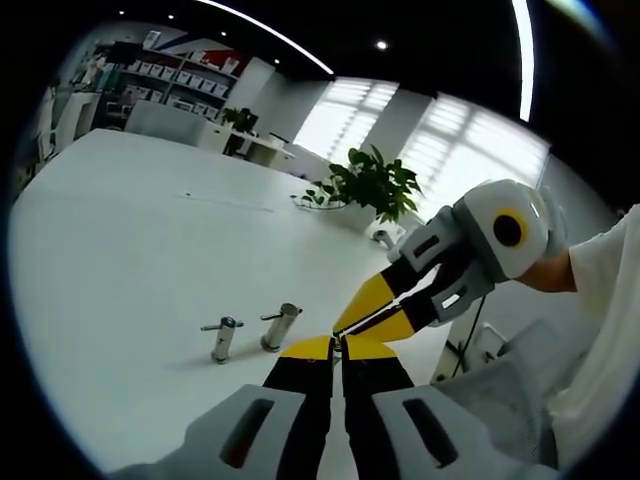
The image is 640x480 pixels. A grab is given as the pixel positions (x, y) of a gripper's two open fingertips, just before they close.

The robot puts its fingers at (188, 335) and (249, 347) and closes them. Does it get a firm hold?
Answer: Yes

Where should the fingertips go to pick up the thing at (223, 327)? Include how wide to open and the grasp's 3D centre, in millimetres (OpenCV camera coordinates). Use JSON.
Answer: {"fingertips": [[218, 320], [223, 364]], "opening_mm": 48, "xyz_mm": [-102, 87, 156]}

